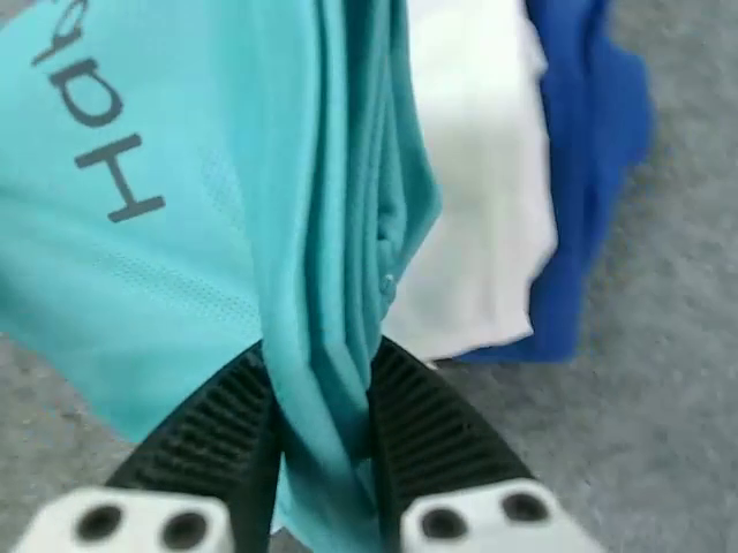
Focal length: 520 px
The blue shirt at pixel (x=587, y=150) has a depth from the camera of 24.0cm.
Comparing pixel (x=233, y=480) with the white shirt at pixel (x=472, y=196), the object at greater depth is the white shirt at pixel (x=472, y=196).
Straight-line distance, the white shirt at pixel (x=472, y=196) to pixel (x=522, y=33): 7.3cm.
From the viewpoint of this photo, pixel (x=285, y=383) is 10.2cm away.
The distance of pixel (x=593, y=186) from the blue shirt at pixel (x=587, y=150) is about 1.7cm.
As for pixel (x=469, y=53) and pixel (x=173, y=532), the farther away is pixel (x=469, y=53).
